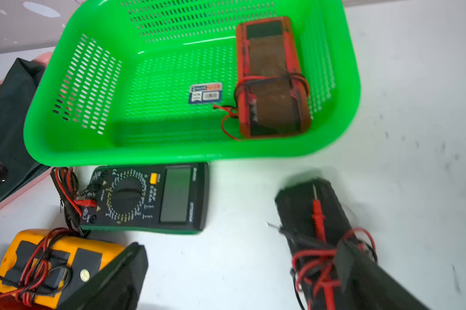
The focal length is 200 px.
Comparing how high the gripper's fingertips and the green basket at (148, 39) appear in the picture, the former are lower.
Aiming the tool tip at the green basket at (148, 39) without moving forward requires 16.5 centimetres left and 7.8 centimetres up.
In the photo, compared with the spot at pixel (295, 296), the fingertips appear higher.
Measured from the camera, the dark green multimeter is 25.2 centimetres away.
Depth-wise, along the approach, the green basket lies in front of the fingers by 32.9 centimetres.
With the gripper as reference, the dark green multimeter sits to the left.
